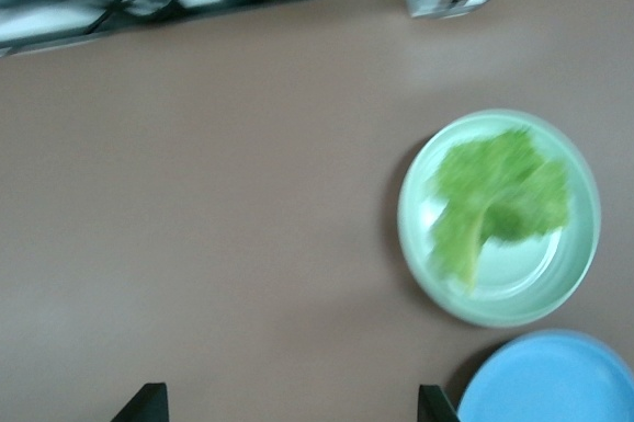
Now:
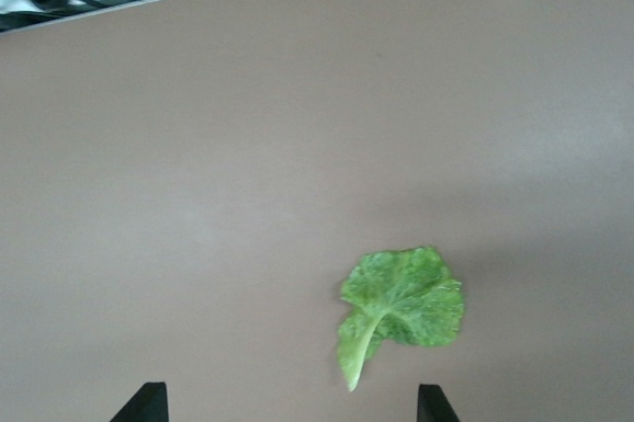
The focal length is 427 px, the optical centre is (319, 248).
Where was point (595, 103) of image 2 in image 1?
[271, 219]
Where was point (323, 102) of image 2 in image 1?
out of view
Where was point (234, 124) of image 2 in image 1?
out of view
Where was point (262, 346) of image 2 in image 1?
out of view
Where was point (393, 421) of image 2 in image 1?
out of view
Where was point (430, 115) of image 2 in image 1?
[74, 245]
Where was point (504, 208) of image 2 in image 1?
[176, 351]
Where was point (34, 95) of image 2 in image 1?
out of view
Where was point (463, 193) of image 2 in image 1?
[123, 337]
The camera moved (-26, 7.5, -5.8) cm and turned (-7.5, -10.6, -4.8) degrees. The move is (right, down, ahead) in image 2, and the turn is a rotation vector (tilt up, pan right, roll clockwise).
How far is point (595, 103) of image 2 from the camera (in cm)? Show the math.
In image 1: (271, 219)
Lens distortion: small
With the camera's turn undone = (271, 219) rotated by (7.5, 10.6, 4.8) degrees = (355, 161)
Shift in x = 355 - 595 = -240 px
Pixels from centre = 355 - 319 = 36 px
Depth = (focal length × move right - pixels from centre × move ahead) / shift = (427 × (-26) - 36 × (-5.8)) / (-240) = (-11102 - (-208.8)) / (-240) = -10893.2 / (-240) = 45.4 cm
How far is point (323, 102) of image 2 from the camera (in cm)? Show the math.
In image 1: out of view, so can't triangulate
Depth ≈ 46.0 cm
